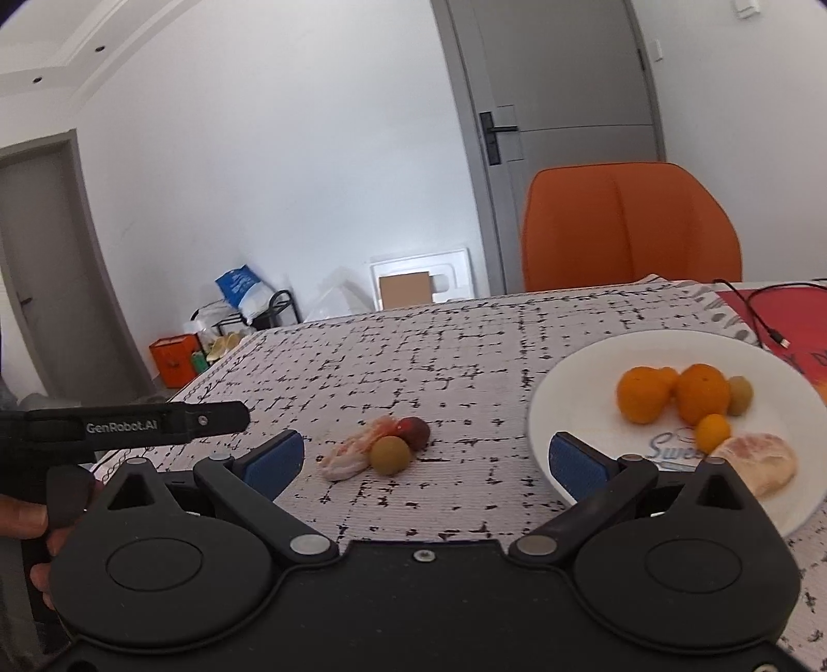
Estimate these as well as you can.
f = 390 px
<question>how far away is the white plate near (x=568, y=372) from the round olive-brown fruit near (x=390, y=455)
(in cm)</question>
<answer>13.5</answer>
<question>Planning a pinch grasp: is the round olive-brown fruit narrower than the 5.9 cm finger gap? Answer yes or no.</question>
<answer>Yes</answer>
